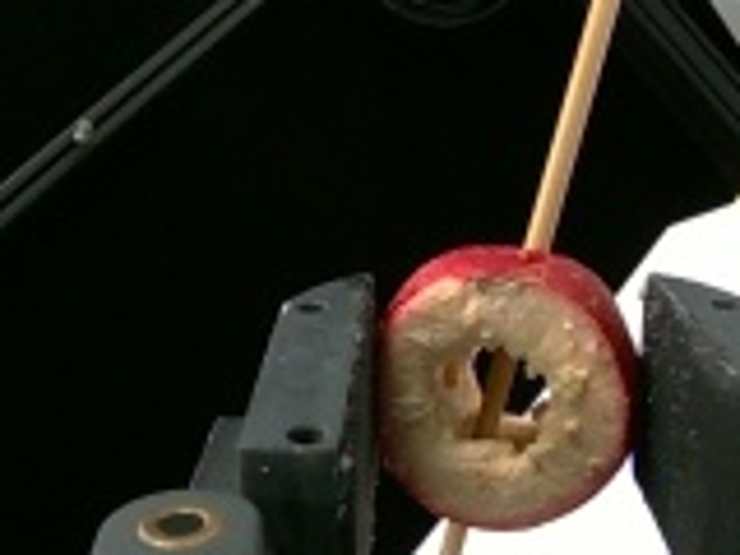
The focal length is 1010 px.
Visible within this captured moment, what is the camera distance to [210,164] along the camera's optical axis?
1.36 metres

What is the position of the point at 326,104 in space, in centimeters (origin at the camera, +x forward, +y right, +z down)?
(144.6, -6.1, -24.7)

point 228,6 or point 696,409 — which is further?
point 228,6

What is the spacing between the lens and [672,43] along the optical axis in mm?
1512

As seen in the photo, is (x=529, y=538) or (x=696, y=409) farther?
(x=529, y=538)

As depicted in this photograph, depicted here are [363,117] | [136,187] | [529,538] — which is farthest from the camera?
[363,117]

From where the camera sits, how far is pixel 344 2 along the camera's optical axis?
1483mm

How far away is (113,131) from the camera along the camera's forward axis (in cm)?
128.5

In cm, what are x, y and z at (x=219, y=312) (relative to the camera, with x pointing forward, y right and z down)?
(134.1, -19.7, 4.6)

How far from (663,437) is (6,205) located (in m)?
1.22

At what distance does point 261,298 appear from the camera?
4.476 feet

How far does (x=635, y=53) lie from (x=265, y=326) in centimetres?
70.4

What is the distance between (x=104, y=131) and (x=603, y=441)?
4.110ft

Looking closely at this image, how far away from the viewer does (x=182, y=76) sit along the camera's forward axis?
1.34 m

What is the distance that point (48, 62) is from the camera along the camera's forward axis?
4.290 feet

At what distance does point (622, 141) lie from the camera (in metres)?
1.60

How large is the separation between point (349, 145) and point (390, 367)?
1.36 metres

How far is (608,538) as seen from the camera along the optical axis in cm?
36.3

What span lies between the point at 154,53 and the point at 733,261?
3.385ft

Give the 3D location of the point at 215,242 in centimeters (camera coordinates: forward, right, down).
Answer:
(135.1, -20.4, -4.6)

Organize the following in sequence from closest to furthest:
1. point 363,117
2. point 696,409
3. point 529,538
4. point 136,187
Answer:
point 696,409 < point 529,538 < point 136,187 < point 363,117

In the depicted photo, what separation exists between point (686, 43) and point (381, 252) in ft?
1.89

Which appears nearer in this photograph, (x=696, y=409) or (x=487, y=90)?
(x=696, y=409)
